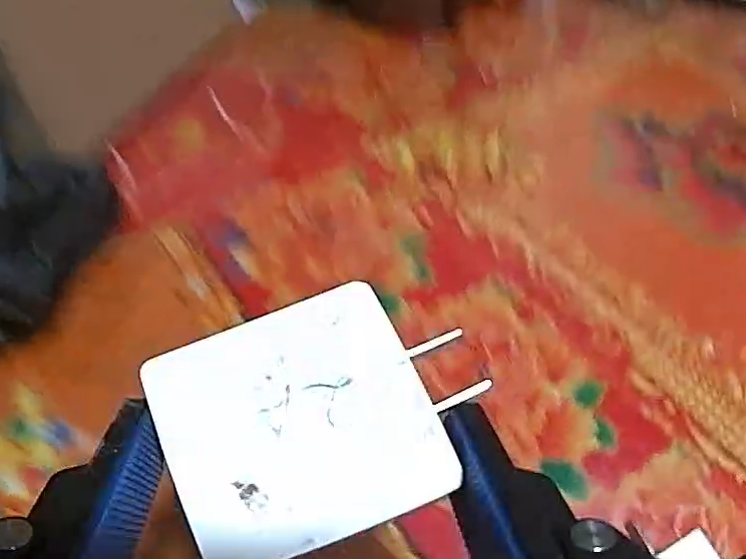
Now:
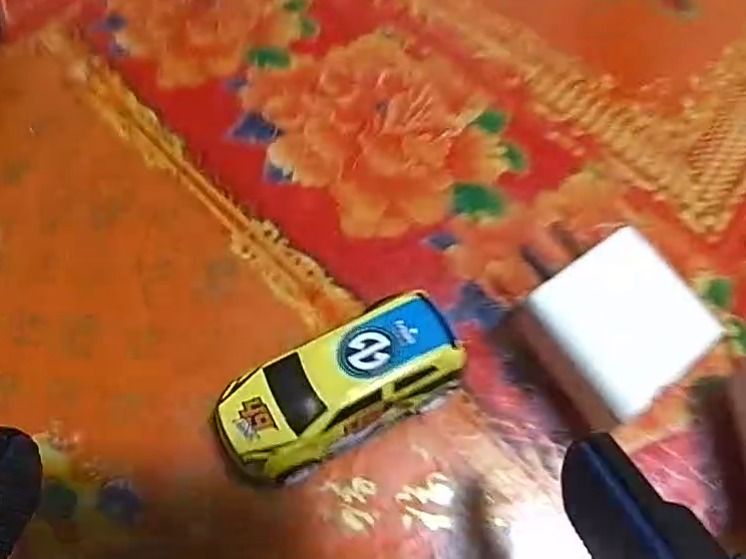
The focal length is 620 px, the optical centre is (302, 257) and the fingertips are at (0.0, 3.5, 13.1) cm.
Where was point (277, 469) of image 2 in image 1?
out of view
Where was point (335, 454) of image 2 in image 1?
out of view
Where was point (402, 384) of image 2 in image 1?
out of view
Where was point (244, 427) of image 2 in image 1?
out of view
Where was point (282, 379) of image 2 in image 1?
out of view
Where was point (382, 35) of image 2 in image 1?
[494, 289]
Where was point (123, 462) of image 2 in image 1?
out of view
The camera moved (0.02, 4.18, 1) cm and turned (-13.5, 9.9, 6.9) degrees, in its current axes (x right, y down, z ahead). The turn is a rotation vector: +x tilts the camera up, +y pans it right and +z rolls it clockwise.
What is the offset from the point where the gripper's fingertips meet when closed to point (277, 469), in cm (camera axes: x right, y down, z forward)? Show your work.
In image 1: out of view, so can't triangulate
Depth ≈ 16.1 cm
Right of the camera ≈ -0.7 cm
Down from the camera ≈ 5.8 cm
Offset = (right, down, depth) − fingertips = (-0.7, 5.8, 16.1) − (0.0, 3.5, 13.1) = (-0.7, 2.3, 3.0) cm
Between the fingers? no
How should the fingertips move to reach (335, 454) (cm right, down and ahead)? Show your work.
In image 1: out of view, so can't triangulate
Depth ≈ 17.3 cm
Right of the camera ≈ 1.0 cm
Down from the camera ≈ 5.7 cm
Offset = (right, down, depth) − fingertips = (1.0, 5.7, 17.3) − (0.0, 3.5, 13.1) = (1.0, 2.2, 4.2) cm
Between the fingers? no
